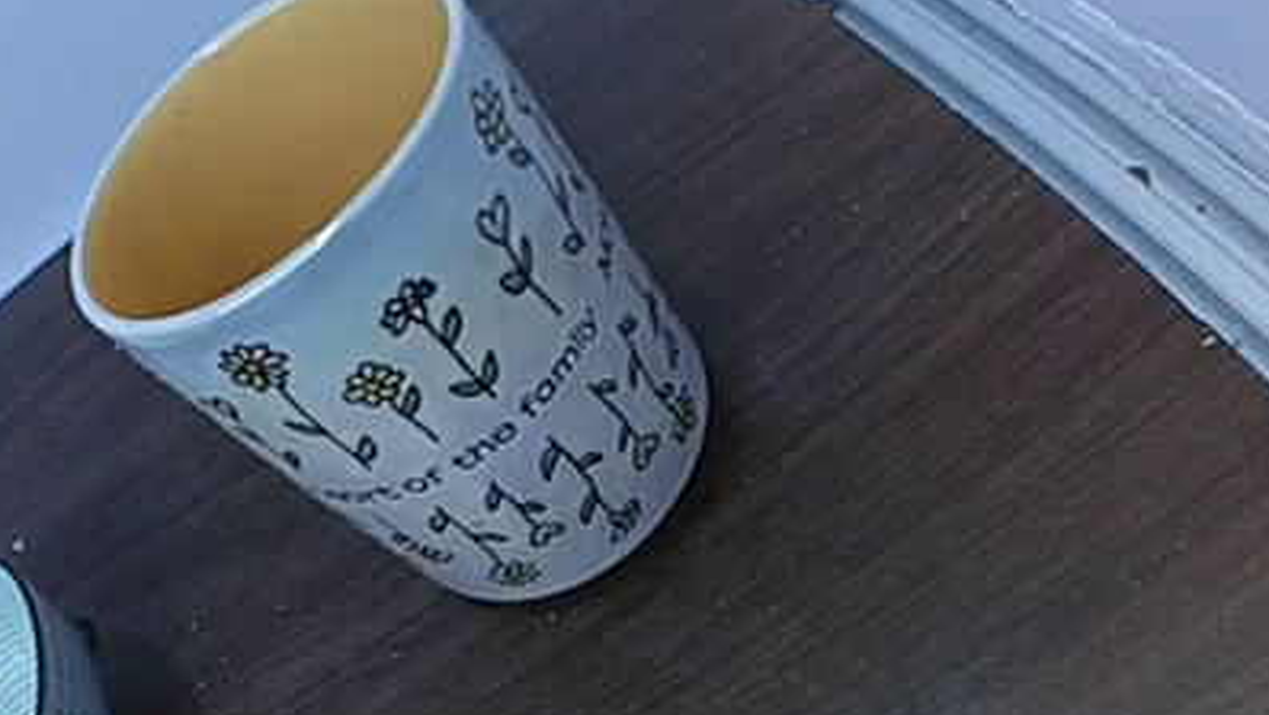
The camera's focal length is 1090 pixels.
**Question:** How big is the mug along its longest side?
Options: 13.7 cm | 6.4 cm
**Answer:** 13.7 cm

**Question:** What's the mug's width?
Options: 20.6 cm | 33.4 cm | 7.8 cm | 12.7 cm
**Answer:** 7.8 cm

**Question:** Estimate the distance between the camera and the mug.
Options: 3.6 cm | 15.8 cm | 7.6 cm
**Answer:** 15.8 cm

